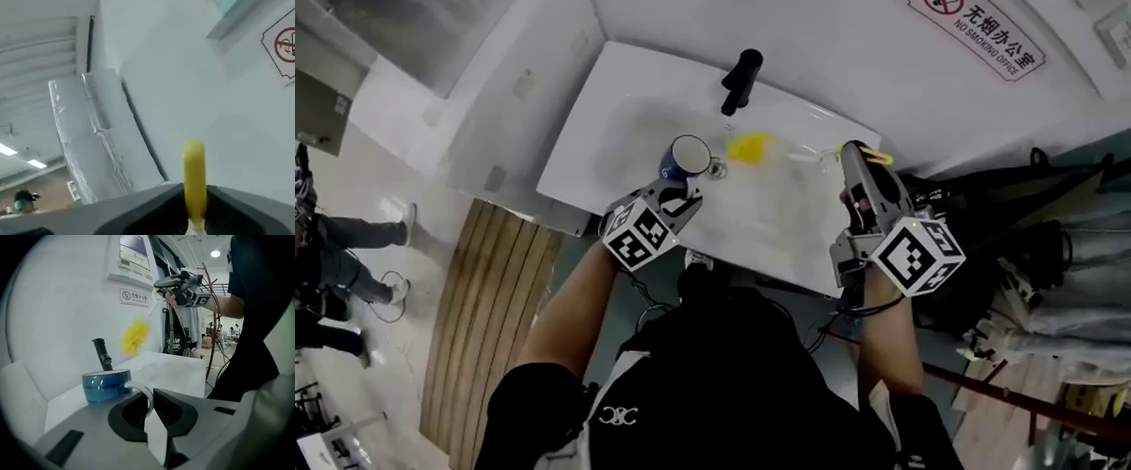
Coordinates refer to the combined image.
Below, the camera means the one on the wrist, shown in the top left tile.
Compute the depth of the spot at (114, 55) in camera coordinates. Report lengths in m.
0.993
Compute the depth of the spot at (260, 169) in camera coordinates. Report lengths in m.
0.301
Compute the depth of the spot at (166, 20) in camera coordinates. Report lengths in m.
0.473
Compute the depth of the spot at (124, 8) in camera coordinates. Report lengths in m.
0.734
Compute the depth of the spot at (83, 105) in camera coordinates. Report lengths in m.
0.796
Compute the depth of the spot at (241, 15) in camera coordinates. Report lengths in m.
0.245
